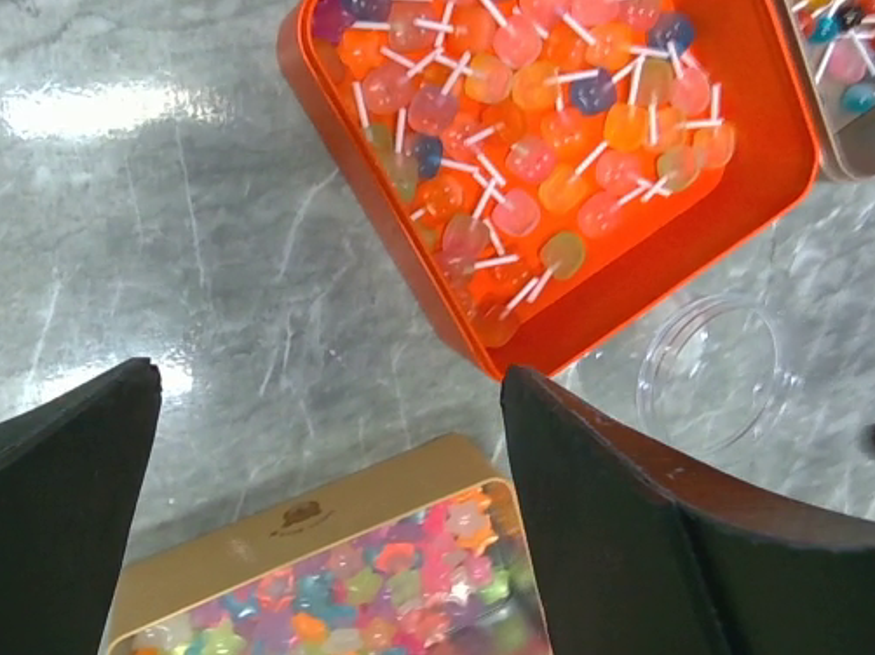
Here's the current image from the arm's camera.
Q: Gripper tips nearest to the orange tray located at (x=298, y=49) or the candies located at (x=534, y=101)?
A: The orange tray.
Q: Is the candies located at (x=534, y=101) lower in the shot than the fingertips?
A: No.
